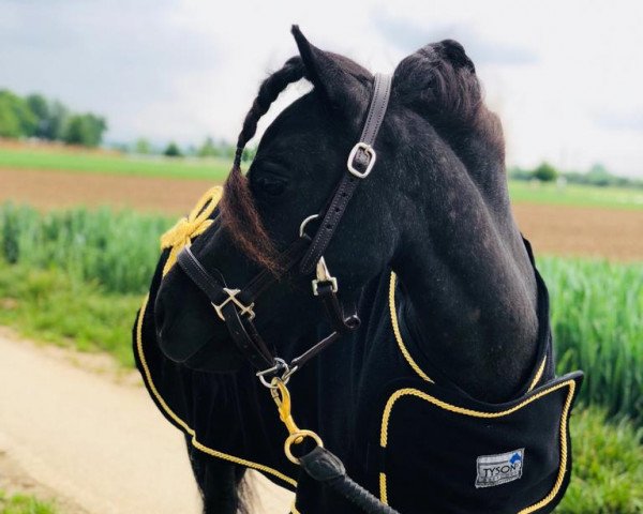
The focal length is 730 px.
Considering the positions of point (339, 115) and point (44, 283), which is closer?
point (339, 115)

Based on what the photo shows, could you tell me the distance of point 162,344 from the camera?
1.91 metres

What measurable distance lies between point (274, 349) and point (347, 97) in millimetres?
708

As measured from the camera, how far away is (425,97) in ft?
5.96

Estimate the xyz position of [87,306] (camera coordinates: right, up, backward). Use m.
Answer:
(-2.29, -0.49, -7.10)

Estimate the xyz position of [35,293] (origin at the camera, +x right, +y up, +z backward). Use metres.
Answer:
(-2.99, -0.39, -7.59)

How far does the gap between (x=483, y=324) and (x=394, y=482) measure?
1.58 feet

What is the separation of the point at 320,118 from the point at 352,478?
97cm

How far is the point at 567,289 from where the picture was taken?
18.3 ft

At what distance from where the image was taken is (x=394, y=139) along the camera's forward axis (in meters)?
1.75

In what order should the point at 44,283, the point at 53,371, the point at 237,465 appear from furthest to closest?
the point at 44,283, the point at 53,371, the point at 237,465

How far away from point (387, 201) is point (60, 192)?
3119 centimetres

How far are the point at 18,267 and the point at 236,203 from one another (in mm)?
7410

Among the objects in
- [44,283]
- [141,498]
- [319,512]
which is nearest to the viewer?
[319,512]

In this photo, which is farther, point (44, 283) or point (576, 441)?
point (44, 283)

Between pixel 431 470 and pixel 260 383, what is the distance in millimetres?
647

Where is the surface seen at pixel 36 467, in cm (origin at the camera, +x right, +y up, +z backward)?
(-153, -113, -389)

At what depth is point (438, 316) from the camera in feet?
5.98

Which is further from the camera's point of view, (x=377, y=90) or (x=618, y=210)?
(x=618, y=210)

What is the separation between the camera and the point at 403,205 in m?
1.76

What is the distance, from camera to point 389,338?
1946mm

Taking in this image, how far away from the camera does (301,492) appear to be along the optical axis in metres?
2.06

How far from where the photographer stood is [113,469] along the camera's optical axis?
3.94m
